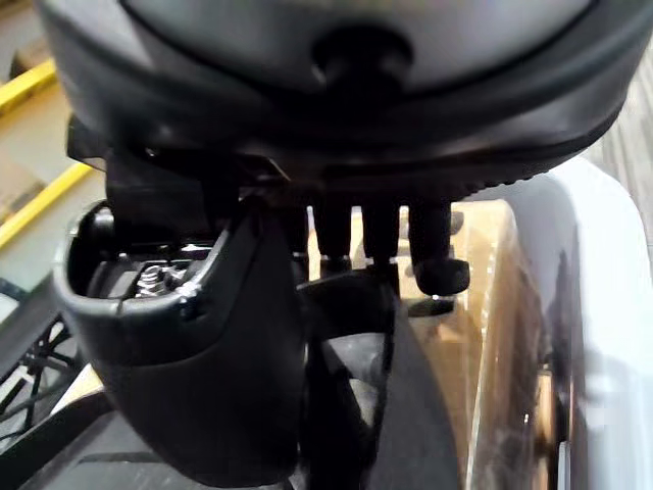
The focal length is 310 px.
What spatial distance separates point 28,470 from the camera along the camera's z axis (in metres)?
0.13

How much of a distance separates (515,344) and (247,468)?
12.2cm

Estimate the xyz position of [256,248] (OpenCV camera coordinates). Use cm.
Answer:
(-1.7, 0.0, 6.7)

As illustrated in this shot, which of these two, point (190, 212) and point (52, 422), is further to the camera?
point (52, 422)

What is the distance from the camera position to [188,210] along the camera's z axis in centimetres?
6.2

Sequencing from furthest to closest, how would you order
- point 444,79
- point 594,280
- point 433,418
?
point 594,280 > point 433,418 > point 444,79

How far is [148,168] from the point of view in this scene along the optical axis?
0.06m

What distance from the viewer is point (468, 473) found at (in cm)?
10.4

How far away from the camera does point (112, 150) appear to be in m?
0.06

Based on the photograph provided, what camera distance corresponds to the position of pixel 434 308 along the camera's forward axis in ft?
0.45

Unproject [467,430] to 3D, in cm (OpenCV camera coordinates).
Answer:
(4.8, 6.5, 11.0)

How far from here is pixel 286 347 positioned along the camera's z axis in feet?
0.25

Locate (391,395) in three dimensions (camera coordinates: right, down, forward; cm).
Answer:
(1.2, 3.1, 6.5)

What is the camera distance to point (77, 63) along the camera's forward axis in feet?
0.16

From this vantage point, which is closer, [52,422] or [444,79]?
[444,79]

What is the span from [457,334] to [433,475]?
0.07 m

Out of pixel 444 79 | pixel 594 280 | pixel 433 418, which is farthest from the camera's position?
pixel 594 280

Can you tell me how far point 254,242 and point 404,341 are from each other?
1.77 inches

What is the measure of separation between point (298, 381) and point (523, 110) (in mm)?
77

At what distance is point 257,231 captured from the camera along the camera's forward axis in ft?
0.23

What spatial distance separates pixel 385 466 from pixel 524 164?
0.07 metres

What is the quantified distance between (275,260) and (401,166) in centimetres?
3.6

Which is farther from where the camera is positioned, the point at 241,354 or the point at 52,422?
the point at 52,422
